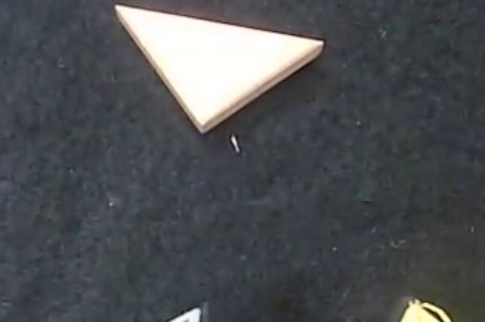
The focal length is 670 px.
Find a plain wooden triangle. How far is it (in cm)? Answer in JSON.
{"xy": [215, 59], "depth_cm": 15.5}
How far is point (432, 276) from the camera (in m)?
0.157
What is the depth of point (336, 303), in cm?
15.6
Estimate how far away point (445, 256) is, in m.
0.158
